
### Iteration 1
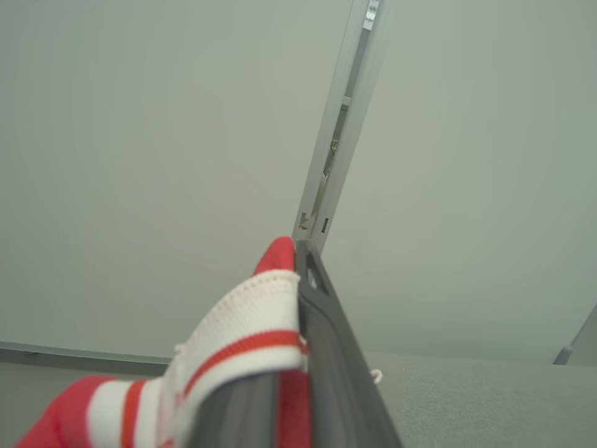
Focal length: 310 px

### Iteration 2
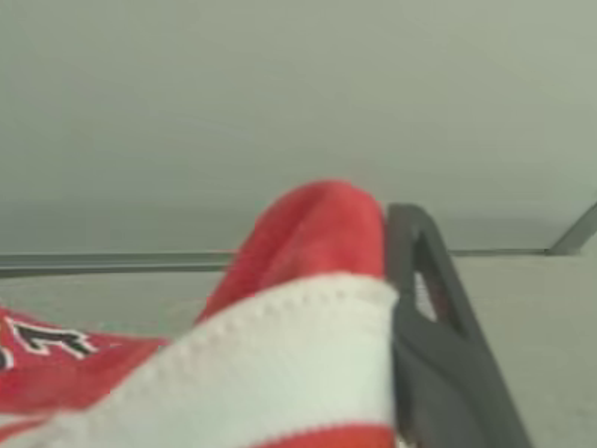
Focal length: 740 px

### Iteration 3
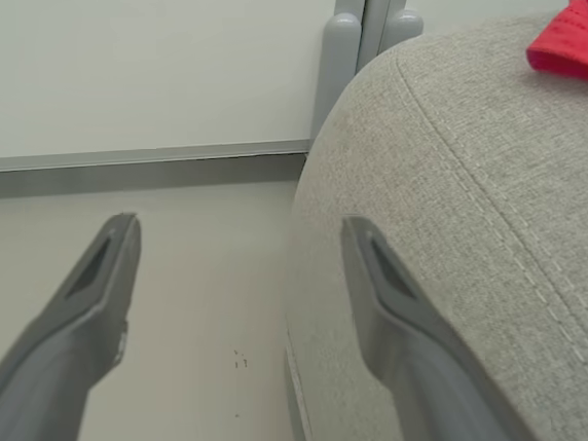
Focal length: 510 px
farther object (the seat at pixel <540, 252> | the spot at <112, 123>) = The spot at <112, 123>
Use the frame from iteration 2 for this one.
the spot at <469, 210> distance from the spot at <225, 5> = 52.5 centimeters
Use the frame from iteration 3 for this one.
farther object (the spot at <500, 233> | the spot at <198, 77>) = The spot at <198, 77>
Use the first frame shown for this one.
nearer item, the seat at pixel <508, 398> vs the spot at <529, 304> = The seat at pixel <508, 398>
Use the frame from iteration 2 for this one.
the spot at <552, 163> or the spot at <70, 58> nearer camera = The spot at <70, 58>
